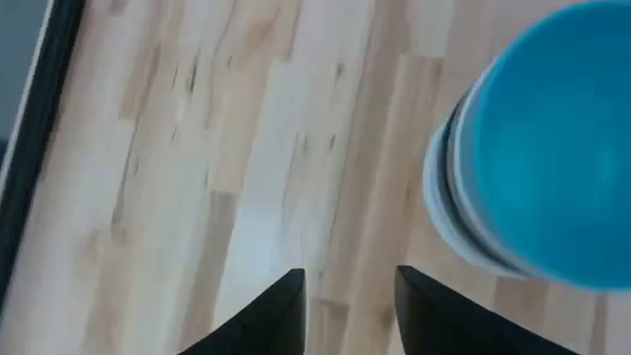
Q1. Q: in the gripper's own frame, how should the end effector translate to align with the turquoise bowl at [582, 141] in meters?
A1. 0.138m to the right; 0.023m up

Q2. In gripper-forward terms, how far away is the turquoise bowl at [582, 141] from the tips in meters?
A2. 0.114m

